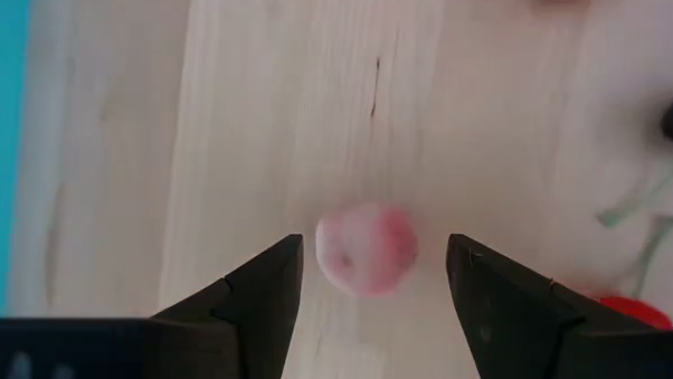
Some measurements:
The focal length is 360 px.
Compare the depth of the spot at pixel x=454, y=243 and the spot at pixel x=160, y=278. Which is farther?
The spot at pixel x=160, y=278.

What depth would a depth sensor at the camera report for the spot at pixel x=629, y=281?
122 mm.

Find the real distance, not the image one, between the spot at pixel x=454, y=243 and the spot at pixel x=160, y=278.
115 mm.

Compare the depth of the spot at pixel x=104, y=294 and the spot at pixel x=533, y=63. Which is farther?
The spot at pixel x=104, y=294.

what depth is the spot at pixel x=295, y=101 at
134 mm.

Guess how far the spot at pixel x=282, y=295 is from the lens.
81 mm.

